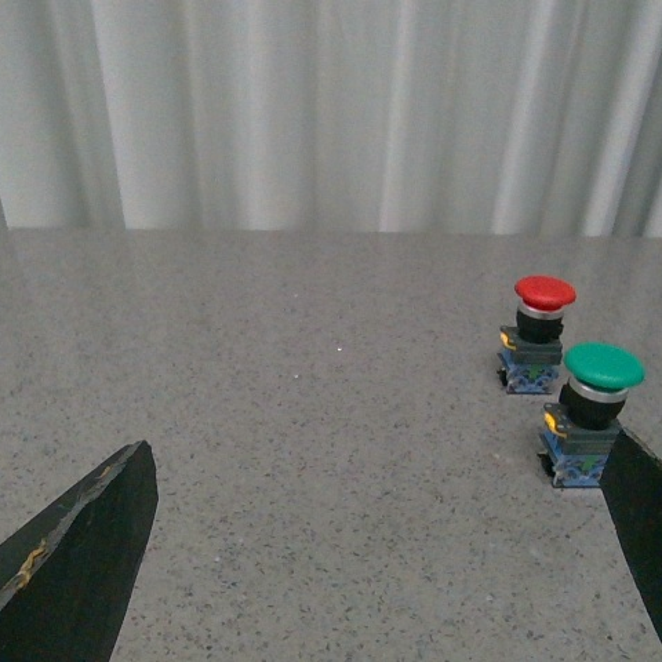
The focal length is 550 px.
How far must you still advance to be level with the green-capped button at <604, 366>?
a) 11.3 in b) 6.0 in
b
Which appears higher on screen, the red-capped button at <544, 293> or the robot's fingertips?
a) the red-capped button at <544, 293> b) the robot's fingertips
a
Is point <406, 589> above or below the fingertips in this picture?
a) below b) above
a
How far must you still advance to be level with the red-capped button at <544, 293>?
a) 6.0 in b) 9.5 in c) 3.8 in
b
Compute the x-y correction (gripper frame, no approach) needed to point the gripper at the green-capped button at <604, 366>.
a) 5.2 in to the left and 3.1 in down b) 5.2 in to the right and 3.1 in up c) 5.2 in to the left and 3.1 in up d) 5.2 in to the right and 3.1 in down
d
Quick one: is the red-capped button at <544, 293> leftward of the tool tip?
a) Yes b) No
b
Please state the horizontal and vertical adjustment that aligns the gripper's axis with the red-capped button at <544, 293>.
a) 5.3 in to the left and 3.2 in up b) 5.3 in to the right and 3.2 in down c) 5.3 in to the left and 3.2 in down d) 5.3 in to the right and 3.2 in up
b
